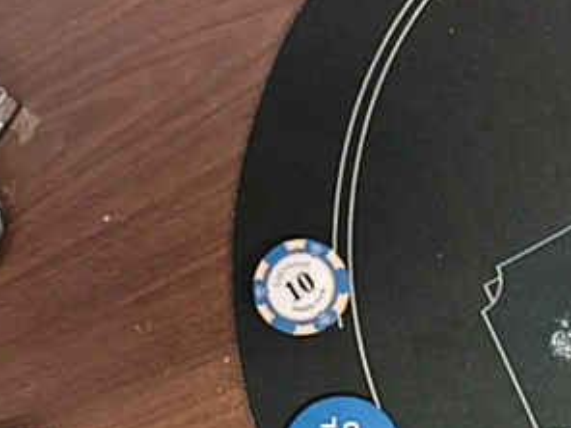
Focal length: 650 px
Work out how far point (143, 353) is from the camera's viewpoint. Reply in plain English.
Point (143, 353) sits 28.8cm from the camera.
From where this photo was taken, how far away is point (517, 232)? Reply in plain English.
The camera sees point (517, 232) at a depth of 26.6cm.
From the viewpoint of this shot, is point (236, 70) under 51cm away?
Yep
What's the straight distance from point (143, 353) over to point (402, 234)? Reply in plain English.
The straight-line distance between point (143, 353) and point (402, 234) is 12.7cm.
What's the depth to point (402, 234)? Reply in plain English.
From where the picture was taken, point (402, 234) is about 27.5cm away.
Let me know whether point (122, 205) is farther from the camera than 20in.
Nope
